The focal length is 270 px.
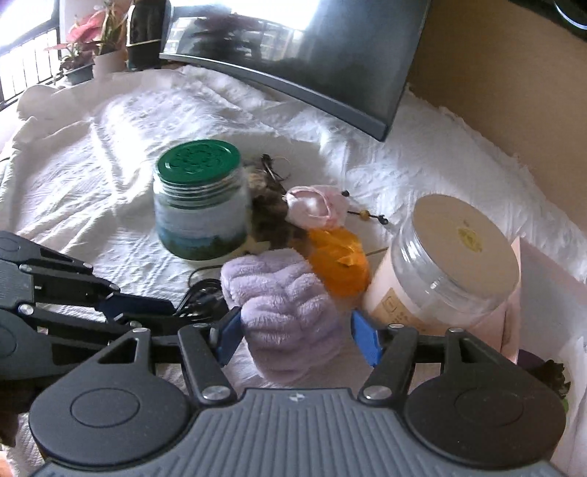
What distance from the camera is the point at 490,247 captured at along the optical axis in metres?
0.126

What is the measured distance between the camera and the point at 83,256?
7.91 inches

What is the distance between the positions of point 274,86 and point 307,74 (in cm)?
6.1

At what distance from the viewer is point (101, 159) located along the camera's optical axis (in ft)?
1.004

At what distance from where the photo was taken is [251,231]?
21.9 centimetres

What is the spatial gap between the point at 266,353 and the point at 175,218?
11.4 centimetres

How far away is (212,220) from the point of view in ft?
0.610

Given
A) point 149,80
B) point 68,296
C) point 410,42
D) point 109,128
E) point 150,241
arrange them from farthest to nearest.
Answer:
point 149,80 > point 109,128 > point 150,241 > point 410,42 > point 68,296

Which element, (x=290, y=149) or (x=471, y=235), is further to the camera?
(x=290, y=149)

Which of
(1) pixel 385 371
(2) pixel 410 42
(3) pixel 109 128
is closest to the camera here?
(1) pixel 385 371

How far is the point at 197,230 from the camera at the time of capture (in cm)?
18.6

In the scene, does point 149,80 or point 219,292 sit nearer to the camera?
point 219,292

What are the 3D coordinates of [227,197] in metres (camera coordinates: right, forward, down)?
(-0.050, 0.185, -0.037)

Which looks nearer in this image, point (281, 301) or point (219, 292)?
point (281, 301)

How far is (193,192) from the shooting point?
0.171 metres

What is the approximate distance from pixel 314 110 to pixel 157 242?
0.278 m

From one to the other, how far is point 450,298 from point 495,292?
2.4 centimetres

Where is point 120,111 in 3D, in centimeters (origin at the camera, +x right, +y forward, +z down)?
(-31.8, 36.6, -24.6)

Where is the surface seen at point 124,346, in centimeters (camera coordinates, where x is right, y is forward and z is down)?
(-5.5, 7.0, 3.0)

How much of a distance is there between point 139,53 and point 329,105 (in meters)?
0.724

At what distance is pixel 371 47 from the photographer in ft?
0.644

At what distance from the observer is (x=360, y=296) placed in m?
0.202

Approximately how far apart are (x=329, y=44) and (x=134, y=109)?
335 mm
